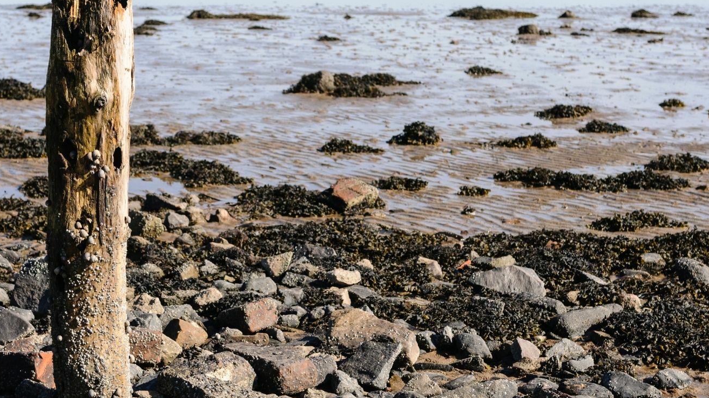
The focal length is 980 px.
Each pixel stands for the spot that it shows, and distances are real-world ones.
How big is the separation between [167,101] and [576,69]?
13.7 metres

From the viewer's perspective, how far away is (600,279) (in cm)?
1177

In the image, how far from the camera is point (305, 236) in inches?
521

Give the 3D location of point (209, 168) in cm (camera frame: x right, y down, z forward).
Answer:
(-249, -52, 1665)

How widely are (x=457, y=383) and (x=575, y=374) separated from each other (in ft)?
4.09

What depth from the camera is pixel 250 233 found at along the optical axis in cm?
1342

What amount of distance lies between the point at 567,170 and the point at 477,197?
2.81m

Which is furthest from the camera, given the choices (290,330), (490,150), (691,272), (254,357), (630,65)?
(630,65)

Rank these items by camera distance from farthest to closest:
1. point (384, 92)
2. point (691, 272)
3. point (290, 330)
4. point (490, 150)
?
point (384, 92), point (490, 150), point (691, 272), point (290, 330)

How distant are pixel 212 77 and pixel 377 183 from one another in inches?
512

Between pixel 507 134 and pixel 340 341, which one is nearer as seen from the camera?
pixel 340 341

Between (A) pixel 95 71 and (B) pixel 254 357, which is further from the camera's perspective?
(B) pixel 254 357

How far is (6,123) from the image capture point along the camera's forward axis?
67.7 ft

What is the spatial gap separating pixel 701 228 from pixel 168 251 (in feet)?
25.0

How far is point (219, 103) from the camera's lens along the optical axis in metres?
23.5

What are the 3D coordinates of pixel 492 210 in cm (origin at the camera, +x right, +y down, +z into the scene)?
(210, 17, 1501)

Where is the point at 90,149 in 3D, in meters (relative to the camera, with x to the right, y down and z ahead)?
(-1.78, -0.33, 6.55)

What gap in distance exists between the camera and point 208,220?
46.2 ft

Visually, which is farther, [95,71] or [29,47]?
[29,47]

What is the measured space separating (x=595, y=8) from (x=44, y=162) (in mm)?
47651

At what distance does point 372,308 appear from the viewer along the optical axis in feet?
34.5

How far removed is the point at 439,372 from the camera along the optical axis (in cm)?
877

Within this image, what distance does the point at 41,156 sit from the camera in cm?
1771
